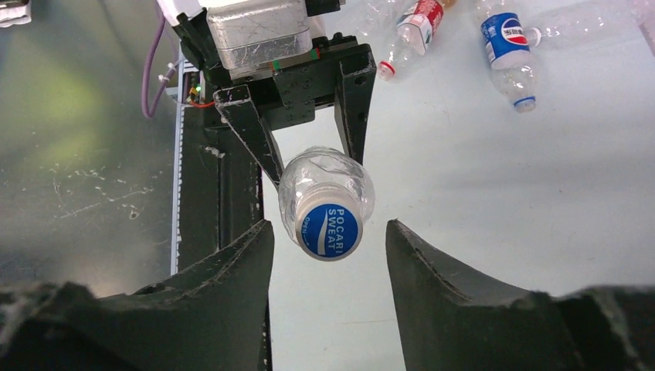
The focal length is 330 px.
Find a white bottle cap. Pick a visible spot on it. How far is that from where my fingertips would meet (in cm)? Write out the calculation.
Where the fingertips would meet: pixel (328, 226), depth ≈ 14.9 cm
White bottle cap: pixel (328, 218), depth ≈ 14.0 cm
Ahead = object depth − fingertip depth = 14.0 − 14.9 = -0.9 cm
Right of the fingertips ≈ 0.0 cm
Down from the fingertips ≈ -0.4 cm
Distance = √(ahead² + right² + down²) = √((-0.9)² + 0.0² + (-0.4)²) = 1.0 cm
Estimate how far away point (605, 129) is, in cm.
54.0
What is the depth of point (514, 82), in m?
0.54
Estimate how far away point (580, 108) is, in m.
0.55
